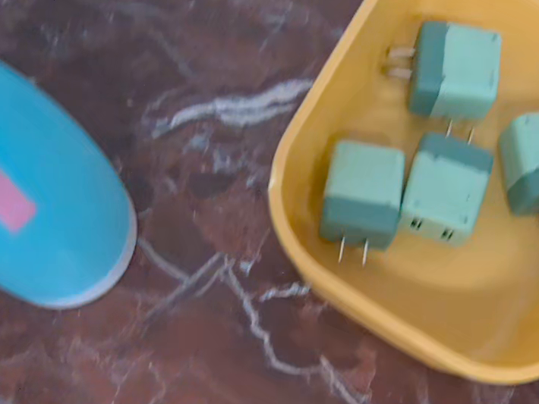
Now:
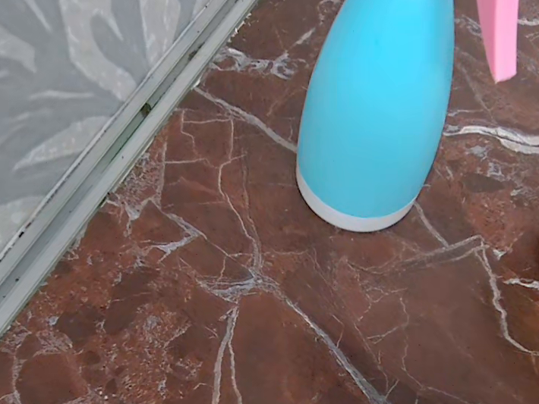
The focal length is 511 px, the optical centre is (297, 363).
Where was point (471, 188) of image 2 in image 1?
[199, 194]
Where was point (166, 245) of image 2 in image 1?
out of view
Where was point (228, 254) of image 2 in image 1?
out of view
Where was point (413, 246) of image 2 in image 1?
[150, 295]
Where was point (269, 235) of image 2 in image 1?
out of view
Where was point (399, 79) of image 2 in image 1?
out of view
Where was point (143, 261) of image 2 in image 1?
out of view
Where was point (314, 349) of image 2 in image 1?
out of view
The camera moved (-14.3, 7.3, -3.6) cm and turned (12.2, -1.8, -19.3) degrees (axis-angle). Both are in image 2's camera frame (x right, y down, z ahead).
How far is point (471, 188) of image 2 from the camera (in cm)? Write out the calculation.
In image 1: (199, 194)
Lens distortion: small, but non-square pixels can throw off triangulation
Depth by eye: about 35.0 cm
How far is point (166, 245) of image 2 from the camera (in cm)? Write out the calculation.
In image 1: out of view, so can't triangulate
Depth by eye: about 31.7 cm
